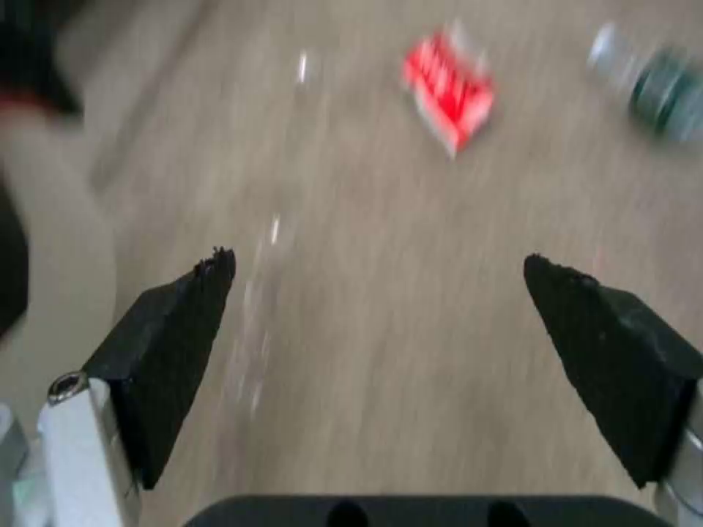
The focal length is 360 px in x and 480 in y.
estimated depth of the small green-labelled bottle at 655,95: 0.427 meters
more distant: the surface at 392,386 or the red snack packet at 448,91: the red snack packet at 448,91
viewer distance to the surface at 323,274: 0.433 meters
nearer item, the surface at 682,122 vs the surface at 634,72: the surface at 682,122
